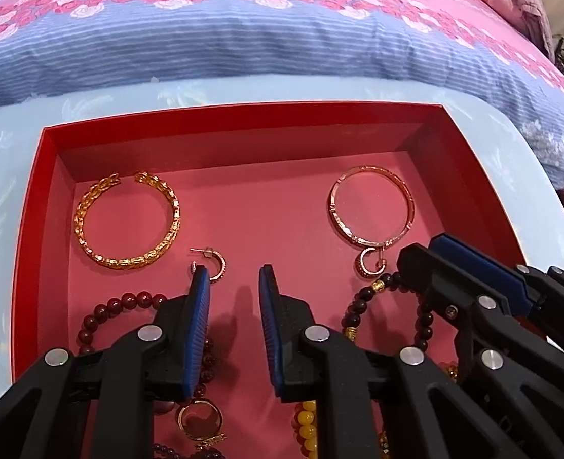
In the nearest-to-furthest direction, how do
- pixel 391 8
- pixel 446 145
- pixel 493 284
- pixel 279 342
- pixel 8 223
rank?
pixel 279 342 → pixel 493 284 → pixel 8 223 → pixel 446 145 → pixel 391 8

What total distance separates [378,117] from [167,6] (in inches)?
8.82

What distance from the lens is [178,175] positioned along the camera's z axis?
17.9 cm

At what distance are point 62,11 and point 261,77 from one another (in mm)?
235

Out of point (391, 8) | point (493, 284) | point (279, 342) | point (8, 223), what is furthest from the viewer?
point (391, 8)

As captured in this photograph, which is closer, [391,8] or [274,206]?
[274,206]

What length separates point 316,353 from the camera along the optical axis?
3.00 inches

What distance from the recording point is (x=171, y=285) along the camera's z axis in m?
0.151

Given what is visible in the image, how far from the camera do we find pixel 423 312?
16.2cm

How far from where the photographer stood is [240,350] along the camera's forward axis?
143 millimetres

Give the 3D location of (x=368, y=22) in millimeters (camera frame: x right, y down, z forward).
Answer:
(102, -216, 273)

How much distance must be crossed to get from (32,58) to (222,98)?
0.205 meters

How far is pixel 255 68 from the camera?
27.5 cm

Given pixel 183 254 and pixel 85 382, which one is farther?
pixel 183 254

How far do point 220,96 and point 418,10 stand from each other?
370 mm

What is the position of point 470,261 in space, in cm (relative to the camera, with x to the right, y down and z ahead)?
(8.3, 1.6, 11.9)

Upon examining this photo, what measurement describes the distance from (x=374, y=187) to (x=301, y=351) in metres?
0.147

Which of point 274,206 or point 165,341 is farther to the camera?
point 274,206

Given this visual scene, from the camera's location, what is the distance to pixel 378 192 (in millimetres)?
201

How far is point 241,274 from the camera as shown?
16.1 centimetres

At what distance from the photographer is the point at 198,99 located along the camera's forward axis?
0.219 m

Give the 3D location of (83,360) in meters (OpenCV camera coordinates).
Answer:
(-0.051, 0.037, 0.066)

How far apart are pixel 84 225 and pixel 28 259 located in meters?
0.053
